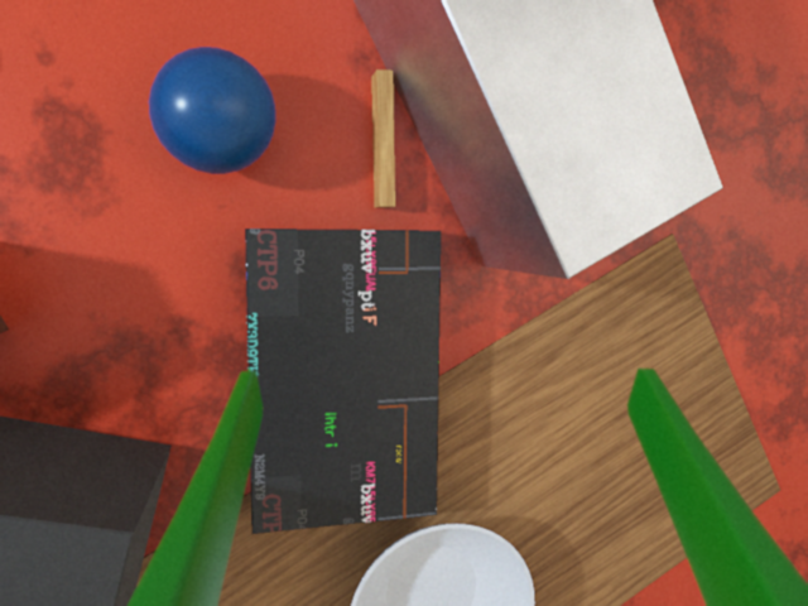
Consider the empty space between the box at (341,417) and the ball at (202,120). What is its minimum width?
2.7 cm
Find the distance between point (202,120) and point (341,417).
15.8 cm
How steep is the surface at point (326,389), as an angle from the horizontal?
0°
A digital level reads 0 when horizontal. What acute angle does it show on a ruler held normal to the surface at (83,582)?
90°
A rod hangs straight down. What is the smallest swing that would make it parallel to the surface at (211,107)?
82°
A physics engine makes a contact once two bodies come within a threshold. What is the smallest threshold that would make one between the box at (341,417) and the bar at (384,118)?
1.2 cm
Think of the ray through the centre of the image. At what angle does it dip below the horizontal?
75°
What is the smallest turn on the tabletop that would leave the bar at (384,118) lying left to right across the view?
89°
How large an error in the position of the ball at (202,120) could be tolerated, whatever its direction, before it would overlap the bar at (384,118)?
5.4 cm
